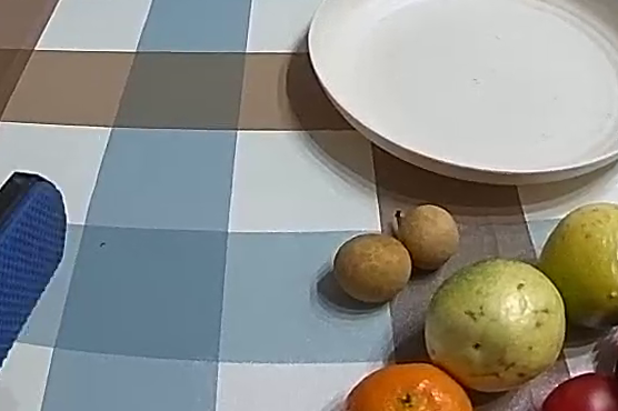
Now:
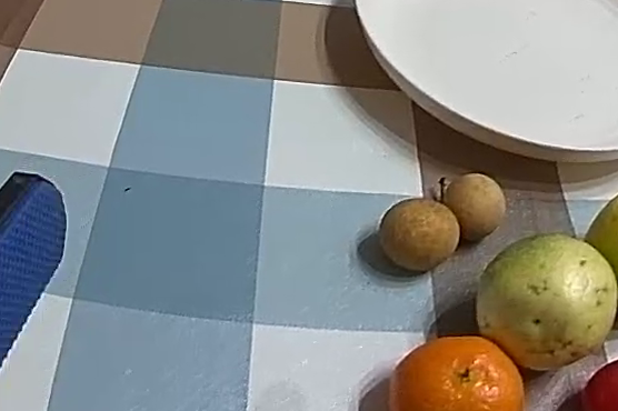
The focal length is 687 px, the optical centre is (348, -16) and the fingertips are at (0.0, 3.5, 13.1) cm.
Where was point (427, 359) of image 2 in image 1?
[372, 388]
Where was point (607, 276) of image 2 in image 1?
[550, 296]
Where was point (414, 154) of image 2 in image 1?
[372, 191]
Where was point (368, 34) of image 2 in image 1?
[321, 80]
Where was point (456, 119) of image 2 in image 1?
[407, 153]
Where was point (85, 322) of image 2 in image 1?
[65, 369]
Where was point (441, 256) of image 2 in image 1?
[395, 287]
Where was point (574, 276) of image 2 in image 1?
[512, 299]
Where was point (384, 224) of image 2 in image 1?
[337, 261]
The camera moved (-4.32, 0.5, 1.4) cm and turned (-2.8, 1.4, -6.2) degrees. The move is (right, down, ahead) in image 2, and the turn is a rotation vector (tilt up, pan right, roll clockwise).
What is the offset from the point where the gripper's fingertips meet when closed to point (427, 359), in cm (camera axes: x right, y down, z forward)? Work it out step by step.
Match in image 1: (372, 388)
Lens distortion: too large to triangulate
Depth by eye ≈ 23.4 cm
Right of the camera ≈ 3.0 cm
Down from the camera ≈ 14.4 cm
Offset = (right, down, depth) - fingertips = (3.0, 14.4, 23.4) - (0.0, 3.5, 13.1) = (3.0, 10.9, 10.3) cm
Would closing now pinch that exact spot? no
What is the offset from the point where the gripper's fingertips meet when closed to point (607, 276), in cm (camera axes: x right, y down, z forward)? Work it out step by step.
Match in image 1: (550, 296)
Lens distortion: too large to triangulate
Depth by eye ≈ 25.2 cm
Right of the camera ≈ 10.8 cm
Down from the camera ≈ 12.2 cm
Offset = (right, down, depth) - fingertips = (10.8, 12.2, 25.2) - (0.0, 3.5, 13.1) = (10.8, 8.7, 12.1) cm
Would closing now pinch that exact spot? no
